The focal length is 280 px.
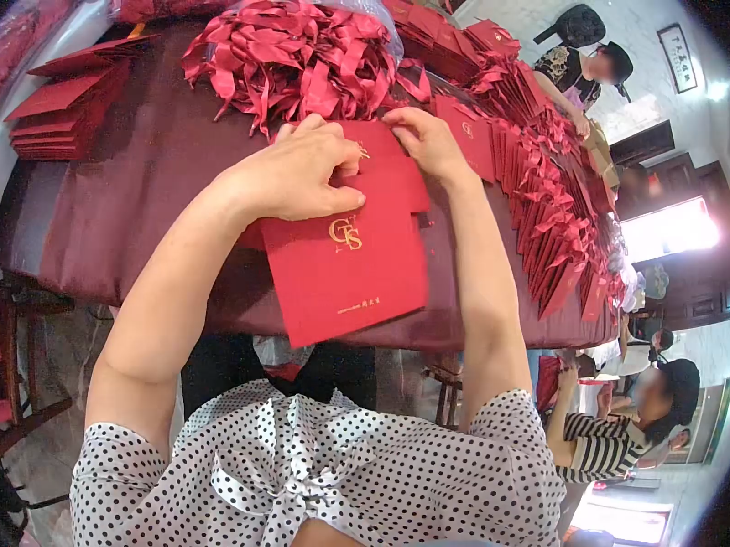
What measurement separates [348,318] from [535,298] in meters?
0.416

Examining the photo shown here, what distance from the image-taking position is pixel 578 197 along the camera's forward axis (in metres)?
0.530

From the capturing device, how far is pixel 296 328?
9.17 inches

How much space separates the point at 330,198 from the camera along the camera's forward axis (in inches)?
7.81

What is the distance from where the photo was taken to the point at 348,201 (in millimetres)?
218

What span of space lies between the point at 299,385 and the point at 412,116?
39.56 inches

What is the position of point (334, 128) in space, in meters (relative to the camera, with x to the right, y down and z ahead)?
(-0.025, -0.126, 0.219)

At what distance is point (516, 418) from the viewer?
201 millimetres

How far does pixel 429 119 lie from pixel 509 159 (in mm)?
276

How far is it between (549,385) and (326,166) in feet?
3.281

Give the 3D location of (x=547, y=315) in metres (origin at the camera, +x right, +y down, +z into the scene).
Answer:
(0.405, 0.093, 0.518)

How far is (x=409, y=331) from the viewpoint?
339 mm

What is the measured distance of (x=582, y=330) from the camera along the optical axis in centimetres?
60.4

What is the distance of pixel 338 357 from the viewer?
1.061 metres

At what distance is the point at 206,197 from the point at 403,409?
130.7 cm

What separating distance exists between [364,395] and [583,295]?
929mm

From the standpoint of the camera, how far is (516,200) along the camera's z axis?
0.467 meters

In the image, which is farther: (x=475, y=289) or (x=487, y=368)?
(x=475, y=289)

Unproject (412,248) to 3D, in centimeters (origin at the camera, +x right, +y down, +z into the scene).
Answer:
(5.1, -2.7, 29.8)
